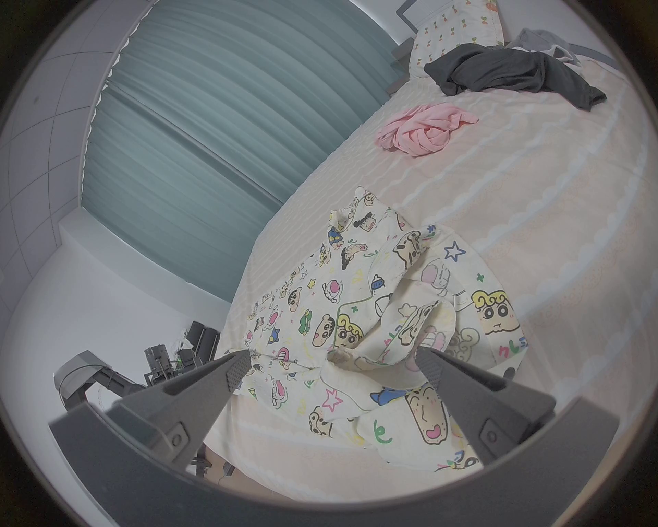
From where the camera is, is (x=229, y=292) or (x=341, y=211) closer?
(x=341, y=211)

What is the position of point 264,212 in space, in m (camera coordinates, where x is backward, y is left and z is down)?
(-1.527, 0.589, -0.468)

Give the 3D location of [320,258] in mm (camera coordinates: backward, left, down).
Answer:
(-381, 18, -10)

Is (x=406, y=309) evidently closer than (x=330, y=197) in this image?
Yes

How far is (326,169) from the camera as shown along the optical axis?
86.8 centimetres

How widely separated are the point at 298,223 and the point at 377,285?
21.91 inches

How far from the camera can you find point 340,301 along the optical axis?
26.9 cm

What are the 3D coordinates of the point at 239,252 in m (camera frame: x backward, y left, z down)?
(-1.781, 0.960, -0.126)

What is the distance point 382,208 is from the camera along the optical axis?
28.8cm

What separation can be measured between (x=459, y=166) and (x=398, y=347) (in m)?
0.276

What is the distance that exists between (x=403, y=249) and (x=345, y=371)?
0.437ft

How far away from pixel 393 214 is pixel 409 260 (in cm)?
9.7

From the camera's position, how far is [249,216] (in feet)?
5.038

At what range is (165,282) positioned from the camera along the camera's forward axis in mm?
1700

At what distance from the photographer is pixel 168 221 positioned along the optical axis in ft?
4.635

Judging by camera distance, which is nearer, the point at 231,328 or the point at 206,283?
the point at 231,328

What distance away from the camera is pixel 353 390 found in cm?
11.2

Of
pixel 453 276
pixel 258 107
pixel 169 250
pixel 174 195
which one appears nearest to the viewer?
pixel 453 276

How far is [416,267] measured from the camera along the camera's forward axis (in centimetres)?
19.2

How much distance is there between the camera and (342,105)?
104.0 cm

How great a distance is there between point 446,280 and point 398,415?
130mm

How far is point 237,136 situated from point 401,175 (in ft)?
4.573

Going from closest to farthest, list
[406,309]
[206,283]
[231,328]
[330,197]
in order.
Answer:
[406,309]
[330,197]
[231,328]
[206,283]
